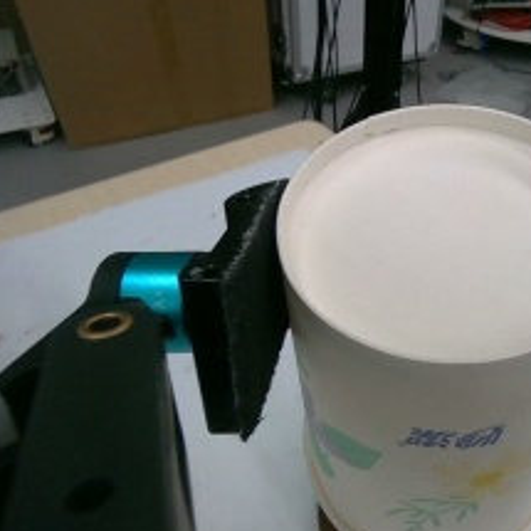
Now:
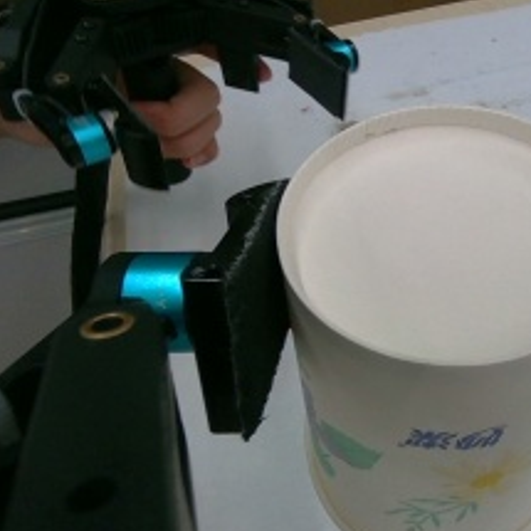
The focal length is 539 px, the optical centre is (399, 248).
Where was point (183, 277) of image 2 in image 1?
on the gripper
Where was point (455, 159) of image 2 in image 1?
moved
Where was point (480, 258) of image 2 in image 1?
moved
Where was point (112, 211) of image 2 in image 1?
out of view
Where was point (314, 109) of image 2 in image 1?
[7, 333]
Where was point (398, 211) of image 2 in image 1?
moved
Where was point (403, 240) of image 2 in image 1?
moved
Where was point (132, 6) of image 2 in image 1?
out of view
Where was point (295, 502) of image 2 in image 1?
out of view
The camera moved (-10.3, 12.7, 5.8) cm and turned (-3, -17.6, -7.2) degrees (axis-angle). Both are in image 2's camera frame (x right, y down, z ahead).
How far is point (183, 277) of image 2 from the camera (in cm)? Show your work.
Same point in image 1: it moves with the camera, so can't triangulate
Estimated depth ≈ 6.8 cm
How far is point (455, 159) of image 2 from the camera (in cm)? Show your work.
Same point in image 1: it moved, so can't triangulate
Estimated depth ≈ 9.0 cm
